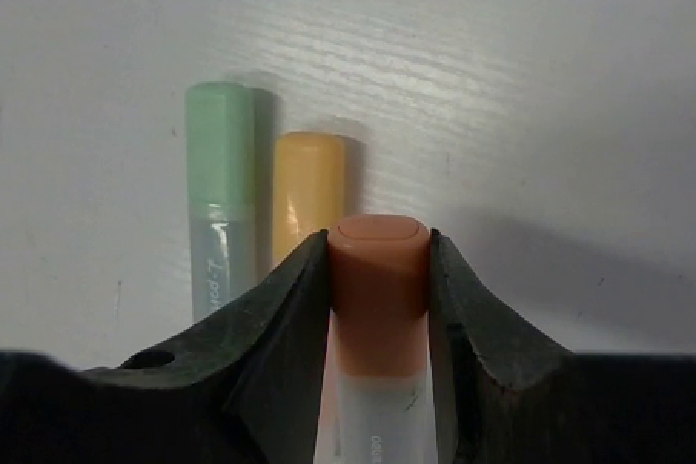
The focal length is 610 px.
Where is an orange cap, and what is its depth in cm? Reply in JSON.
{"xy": [380, 252], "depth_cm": 13.5}
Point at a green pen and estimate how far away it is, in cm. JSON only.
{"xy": [220, 106], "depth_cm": 19.7}
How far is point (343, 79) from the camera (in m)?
0.204
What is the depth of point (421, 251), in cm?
13.7
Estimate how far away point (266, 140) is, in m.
0.211
